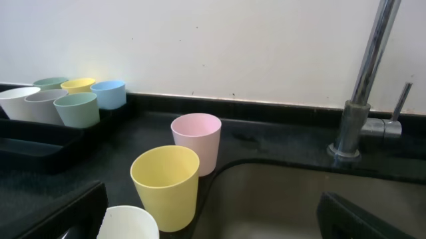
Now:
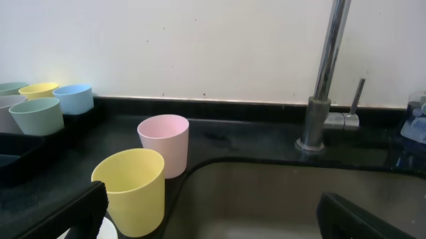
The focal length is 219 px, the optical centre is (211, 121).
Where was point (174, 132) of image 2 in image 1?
[206, 131]
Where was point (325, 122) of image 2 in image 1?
[363, 128]
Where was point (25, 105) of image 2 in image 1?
[67, 99]
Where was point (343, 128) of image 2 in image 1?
[383, 135]
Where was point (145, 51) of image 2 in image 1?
[177, 50]
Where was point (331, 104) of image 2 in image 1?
[370, 109]
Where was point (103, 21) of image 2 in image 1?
[139, 20]
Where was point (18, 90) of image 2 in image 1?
[60, 85]
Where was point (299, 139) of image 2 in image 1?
[331, 144]
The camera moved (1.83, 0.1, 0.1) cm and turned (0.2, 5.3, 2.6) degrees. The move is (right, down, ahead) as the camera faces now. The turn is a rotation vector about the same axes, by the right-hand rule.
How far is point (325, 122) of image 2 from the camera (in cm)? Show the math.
Match in image 1: (363, 128)
Lens distortion: small
With the camera's turn undone = (363, 128) rotated by (-0.2, -5.3, -2.6) degrees = (335, 122)
Parallax in x = 335 - 325 = 10 px
Pixels from centre = 335 - 211 = 124 px
Depth = (focal length * move right - pixels from centre * move ahead) / parallax = (219 * 1.83 - 124 * 0.1) / 10 = (400.77 - 12.4) / 10 = 388.37 / 10 = 38.8 cm
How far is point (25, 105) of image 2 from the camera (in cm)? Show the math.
Match in image 1: (67, 99)
Lens distortion: small
With the camera's turn undone = (67, 99) rotated by (-0.2, -5.3, -2.6) degrees = (35, 106)
Parallax in x = 35 - 25 = 10 px
Pixels from centre = 35 - 211 = -176 px
Depth = (focal length * move right - pixels from centre * move ahead) / parallax = (219 * 1.83 - (-176) * 0.1) / 10 = (400.77 - (-17.6)) / 10 = 418.37 / 10 = 41.8 cm
